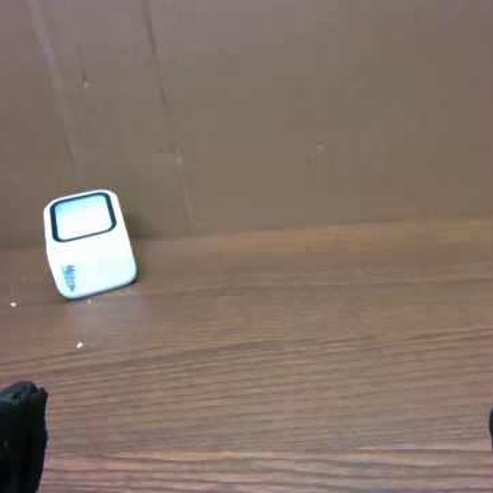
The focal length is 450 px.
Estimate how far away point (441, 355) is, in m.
0.367
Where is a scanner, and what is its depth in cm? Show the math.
Pixel: (91, 245)
Edges: (47, 254), (127, 232)
Apparent size = √((127 - 47)² + (254 - 232)²) = 83 px
Physical size ≈ 8.9 cm
Depth = focal length × physical size / apparent size = 450 × 8.9 / 83 = 48.3 cm
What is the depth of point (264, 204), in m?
0.624
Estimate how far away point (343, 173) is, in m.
0.596
